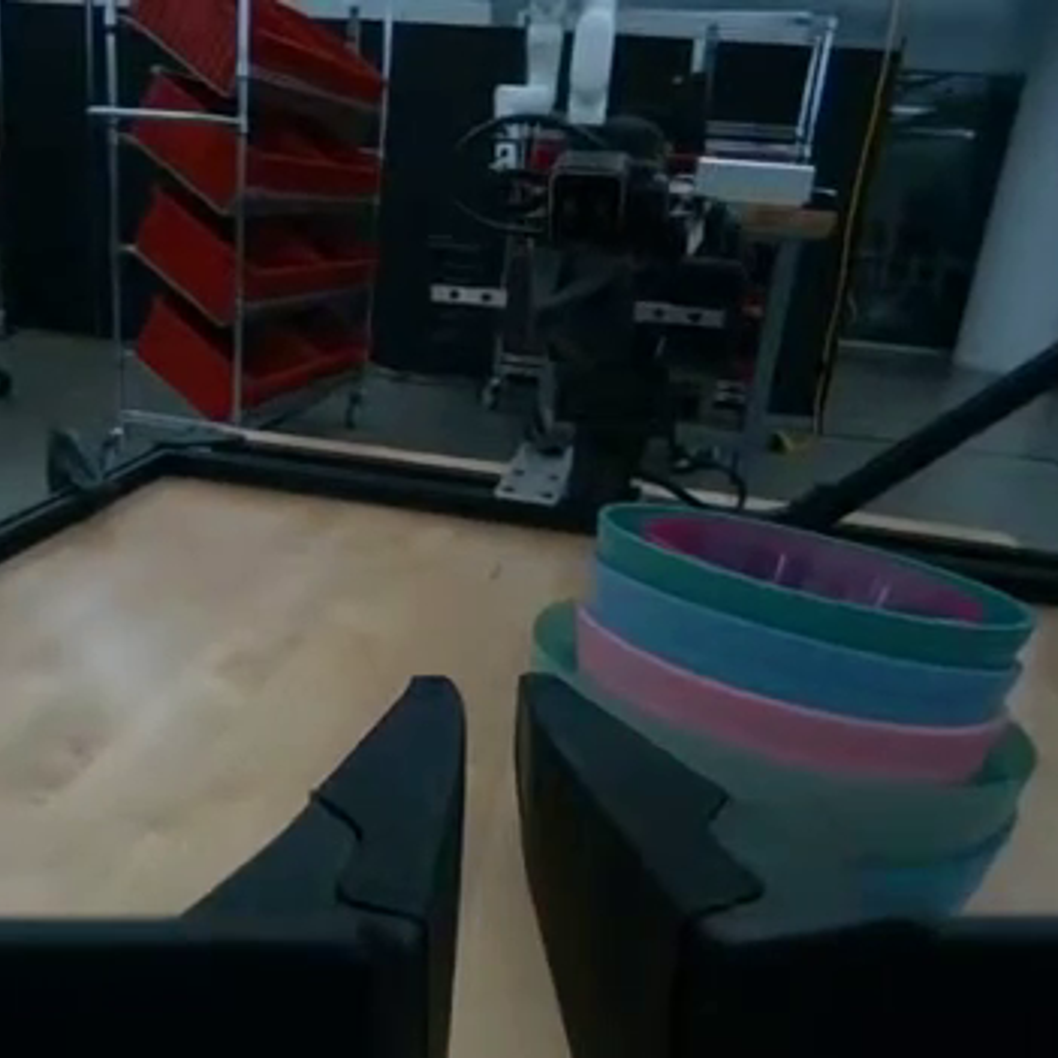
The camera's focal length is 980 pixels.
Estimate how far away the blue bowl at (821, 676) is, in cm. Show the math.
True span: about 12.7 cm
Opposite edges: (588, 605), (997, 709)
Apparent span = sqrt((997 - 588)^2 + (709 - 605)^2) = 422 px
Depth = focal length * true span / apparent span = 980 * 12.7 / 422 = 29.5 cm
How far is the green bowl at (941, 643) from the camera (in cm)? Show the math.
True span: about 13.3 cm
Opposite edges: (602, 533), (1026, 639)
Apparent span = sqrt((1026 - 602)^2 + (639 - 533)^2) = 437 px
Depth = focal length * true span / apparent span = 980 * 13.3 / 437 = 29.8 cm
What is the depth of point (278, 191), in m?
3.19
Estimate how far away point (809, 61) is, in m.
4.13
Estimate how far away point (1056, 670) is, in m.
0.59
